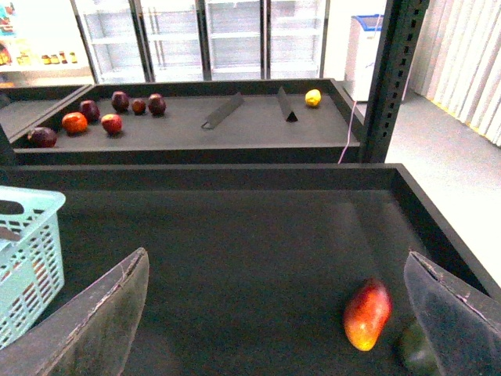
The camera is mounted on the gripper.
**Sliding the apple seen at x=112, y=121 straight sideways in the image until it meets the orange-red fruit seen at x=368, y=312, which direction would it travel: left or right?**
right

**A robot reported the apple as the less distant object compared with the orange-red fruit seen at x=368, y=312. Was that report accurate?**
no

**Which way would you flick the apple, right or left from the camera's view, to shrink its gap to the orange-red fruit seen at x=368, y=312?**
right

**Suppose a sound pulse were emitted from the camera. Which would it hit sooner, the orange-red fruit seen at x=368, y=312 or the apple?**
the orange-red fruit

